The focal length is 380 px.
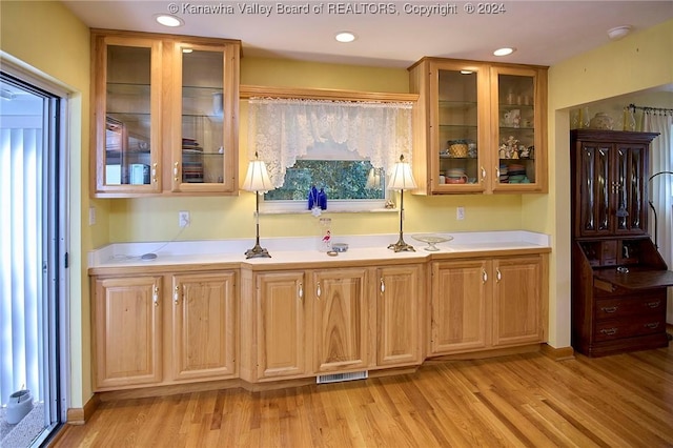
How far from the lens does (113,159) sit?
249 cm

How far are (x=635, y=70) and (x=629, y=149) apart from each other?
118cm

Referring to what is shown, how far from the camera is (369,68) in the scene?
3.17m

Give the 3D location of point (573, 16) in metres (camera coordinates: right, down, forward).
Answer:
(1.42, -1.24, 2.25)

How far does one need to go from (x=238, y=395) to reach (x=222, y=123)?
1.91m

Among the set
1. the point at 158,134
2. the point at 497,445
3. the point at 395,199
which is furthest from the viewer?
the point at 395,199

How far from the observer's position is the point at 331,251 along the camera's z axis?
2.91 meters

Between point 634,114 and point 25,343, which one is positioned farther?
point 634,114

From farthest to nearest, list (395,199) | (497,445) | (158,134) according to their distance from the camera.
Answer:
1. (395,199)
2. (158,134)
3. (497,445)

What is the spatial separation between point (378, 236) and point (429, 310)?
74cm

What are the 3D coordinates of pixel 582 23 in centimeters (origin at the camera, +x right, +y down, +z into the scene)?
(153, -125, 235)

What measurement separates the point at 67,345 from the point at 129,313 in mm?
364

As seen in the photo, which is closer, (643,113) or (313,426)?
(313,426)

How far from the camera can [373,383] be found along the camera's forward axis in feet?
9.08

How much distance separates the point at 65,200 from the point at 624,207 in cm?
438

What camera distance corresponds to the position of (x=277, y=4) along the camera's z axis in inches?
83.4

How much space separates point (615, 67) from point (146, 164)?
130 inches

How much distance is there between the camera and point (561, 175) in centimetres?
316

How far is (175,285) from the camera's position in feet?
8.27

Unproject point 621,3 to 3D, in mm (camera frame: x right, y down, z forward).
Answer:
(1590, -1227, 2092)

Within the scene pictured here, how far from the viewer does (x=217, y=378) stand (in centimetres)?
260

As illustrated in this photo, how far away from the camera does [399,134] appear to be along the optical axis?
3090 mm

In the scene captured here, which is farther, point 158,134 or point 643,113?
point 643,113
